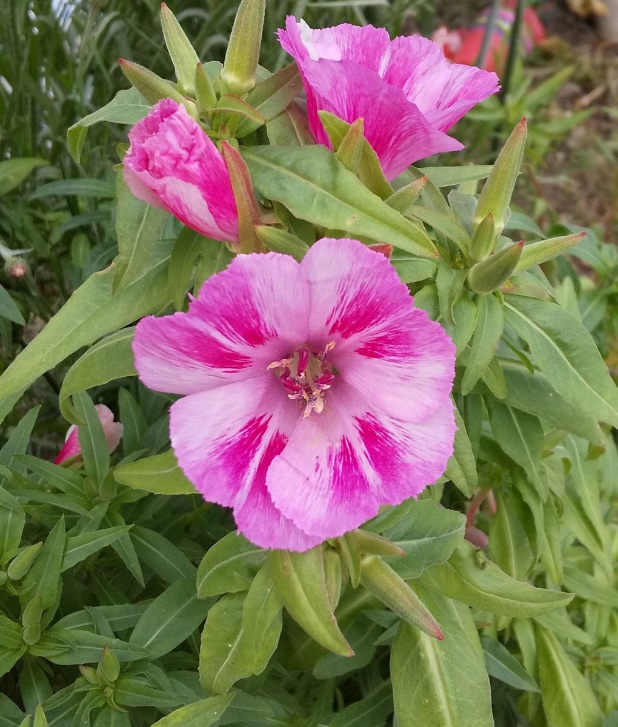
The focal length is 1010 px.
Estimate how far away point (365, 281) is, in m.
0.168
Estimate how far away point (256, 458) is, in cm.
17.9
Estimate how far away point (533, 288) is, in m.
0.210
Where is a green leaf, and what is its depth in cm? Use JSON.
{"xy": [330, 195], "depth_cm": 17.8}
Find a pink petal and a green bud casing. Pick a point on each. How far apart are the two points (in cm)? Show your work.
Pink petal: at (355, 464), depth ≈ 17.9 cm
Green bud casing: at (501, 179), depth ≈ 19.1 cm
Difference in the image plane ≈ 6.0 cm
Depth difference = 19.1 - 17.9 = 1.2 cm
Straight-line distance = √(difference in the image plane² + depth difference²) = √(6.0² + 1.2²) = 6.1 cm
